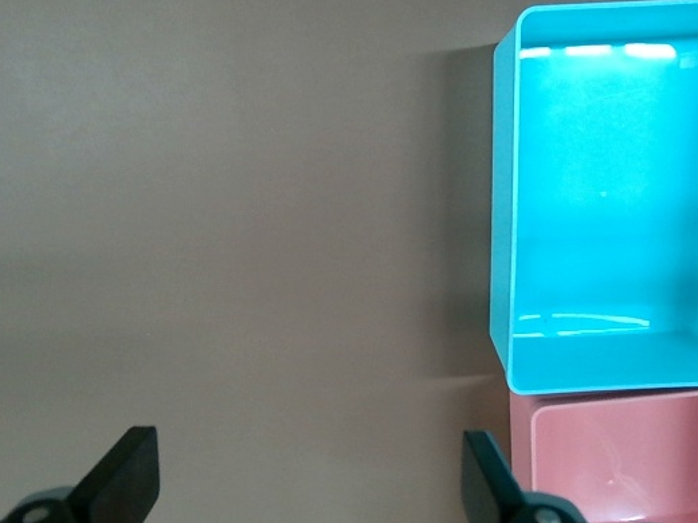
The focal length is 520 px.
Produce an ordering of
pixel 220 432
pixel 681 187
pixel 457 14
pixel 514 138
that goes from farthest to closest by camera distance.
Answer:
pixel 220 432 > pixel 681 187 > pixel 457 14 > pixel 514 138

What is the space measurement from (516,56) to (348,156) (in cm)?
17.6

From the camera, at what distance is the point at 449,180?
50.5 cm

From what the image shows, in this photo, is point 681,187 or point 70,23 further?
point 681,187

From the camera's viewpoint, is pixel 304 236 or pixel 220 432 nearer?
pixel 304 236

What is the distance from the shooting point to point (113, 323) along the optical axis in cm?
53.8

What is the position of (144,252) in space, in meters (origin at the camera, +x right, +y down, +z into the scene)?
(-0.206, -0.009, 0.521)

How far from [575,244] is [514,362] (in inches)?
5.30

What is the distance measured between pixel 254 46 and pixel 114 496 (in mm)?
437

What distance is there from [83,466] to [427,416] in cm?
38.4

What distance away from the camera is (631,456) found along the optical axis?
1.902 feet

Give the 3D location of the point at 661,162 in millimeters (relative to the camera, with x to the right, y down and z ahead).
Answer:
(305, -97, 502)

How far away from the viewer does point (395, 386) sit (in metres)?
0.556

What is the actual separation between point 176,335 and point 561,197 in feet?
1.364

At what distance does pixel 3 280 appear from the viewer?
527 mm

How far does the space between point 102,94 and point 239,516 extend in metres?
0.474

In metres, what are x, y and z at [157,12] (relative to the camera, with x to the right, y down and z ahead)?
(-0.175, -0.228, 0.469)

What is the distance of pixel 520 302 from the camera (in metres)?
0.537

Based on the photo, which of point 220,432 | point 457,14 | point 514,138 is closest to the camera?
point 514,138

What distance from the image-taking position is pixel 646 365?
1.580 ft

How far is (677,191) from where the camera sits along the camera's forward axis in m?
0.509

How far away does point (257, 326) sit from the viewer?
1.770 ft
